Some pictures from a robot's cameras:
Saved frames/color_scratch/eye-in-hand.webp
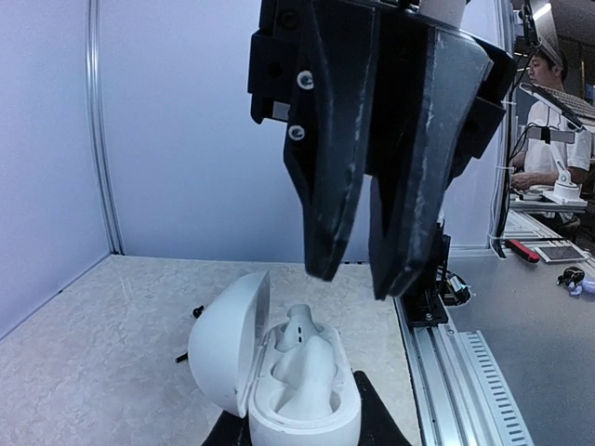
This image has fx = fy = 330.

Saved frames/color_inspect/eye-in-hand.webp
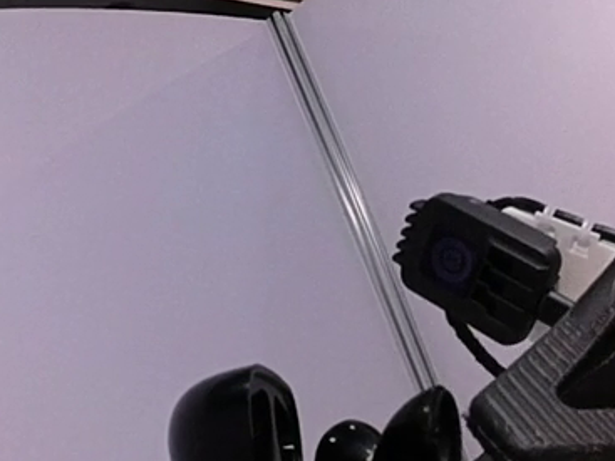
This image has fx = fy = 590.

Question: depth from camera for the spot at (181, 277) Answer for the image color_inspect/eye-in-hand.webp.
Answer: 0.760m

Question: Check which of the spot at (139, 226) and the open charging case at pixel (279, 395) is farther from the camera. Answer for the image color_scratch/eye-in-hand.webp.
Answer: the spot at (139, 226)

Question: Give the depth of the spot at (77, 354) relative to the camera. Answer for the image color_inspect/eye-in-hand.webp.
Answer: 0.634m

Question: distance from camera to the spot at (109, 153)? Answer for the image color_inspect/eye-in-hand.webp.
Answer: 0.762m

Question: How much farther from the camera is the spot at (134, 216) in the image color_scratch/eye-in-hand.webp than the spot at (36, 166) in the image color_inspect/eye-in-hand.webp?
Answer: 0.146m

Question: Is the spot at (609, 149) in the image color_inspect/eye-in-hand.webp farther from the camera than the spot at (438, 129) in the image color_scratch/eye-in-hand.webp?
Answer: yep

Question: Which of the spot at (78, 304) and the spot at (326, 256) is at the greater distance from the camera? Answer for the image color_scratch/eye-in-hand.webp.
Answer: the spot at (78, 304)

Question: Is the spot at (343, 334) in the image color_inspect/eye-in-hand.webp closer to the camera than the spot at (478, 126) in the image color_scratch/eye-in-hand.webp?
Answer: nope

